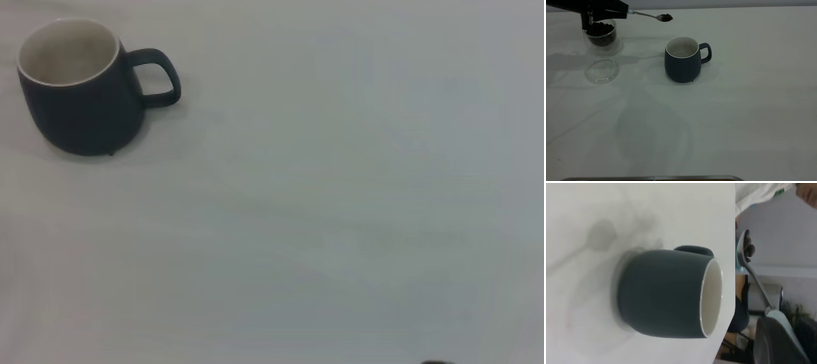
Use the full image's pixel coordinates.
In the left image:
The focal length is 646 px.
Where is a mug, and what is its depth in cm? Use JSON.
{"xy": [80, 85], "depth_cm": 49.6}
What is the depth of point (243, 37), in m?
0.646
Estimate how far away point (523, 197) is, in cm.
55.9
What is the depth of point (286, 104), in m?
0.604
